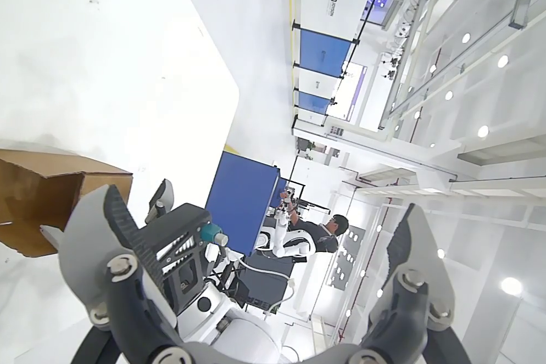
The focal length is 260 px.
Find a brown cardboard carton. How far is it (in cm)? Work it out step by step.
Location: (6, 194)
Edge pixels: (21, 253), (30, 151)
Span in the image = √((30 - 21)² + (253 - 151)²) = 102 px
Physical span ≈ 10.3 cm
Distance = focal length × physical span / span in the image = 260 × 10.3 / 102 = 26.3 cm
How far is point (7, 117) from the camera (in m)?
0.24
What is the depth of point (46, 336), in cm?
37.6
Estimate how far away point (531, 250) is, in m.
6.49
